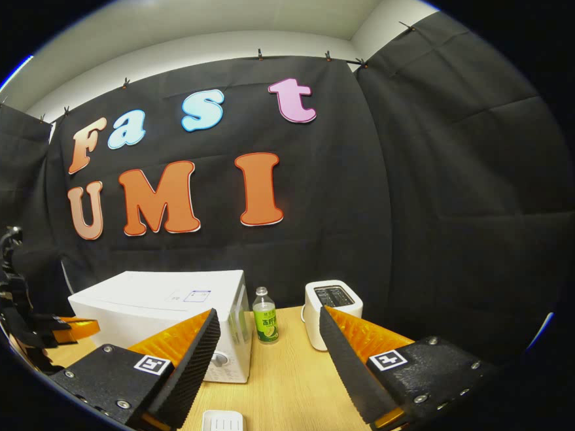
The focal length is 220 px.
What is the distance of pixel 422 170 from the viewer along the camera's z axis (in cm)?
69.1

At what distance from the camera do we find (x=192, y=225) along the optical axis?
2.493 ft

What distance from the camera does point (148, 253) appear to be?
729 millimetres

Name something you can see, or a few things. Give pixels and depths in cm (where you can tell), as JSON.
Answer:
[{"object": "table", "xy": [290, 376], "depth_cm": 35.5}, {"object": "white ribbed tray", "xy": [224, 430]}, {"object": "white toaster", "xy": [332, 303]}, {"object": "green-labelled bottle", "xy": [265, 316], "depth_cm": 49.9}, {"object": "microwave", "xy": [159, 303], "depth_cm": 33.7}]

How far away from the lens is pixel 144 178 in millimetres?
719

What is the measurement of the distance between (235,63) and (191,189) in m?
0.78

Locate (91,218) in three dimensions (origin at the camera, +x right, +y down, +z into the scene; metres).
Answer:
(-0.905, 0.014, 0.651)

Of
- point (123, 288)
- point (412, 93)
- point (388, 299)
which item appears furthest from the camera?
point (388, 299)

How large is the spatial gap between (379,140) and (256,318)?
0.96 m

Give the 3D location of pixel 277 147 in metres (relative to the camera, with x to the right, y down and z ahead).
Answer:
(-0.035, -0.311, 0.803)

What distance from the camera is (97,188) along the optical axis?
25.85 inches

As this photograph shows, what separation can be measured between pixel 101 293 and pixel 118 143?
0.78 meters

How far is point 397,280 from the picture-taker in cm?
82.1

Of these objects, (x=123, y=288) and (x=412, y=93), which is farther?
(x=412, y=93)

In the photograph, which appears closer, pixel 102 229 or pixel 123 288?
pixel 123 288

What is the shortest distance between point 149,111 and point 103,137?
0.29 m

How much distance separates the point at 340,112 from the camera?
2.770ft

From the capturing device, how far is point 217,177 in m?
0.77
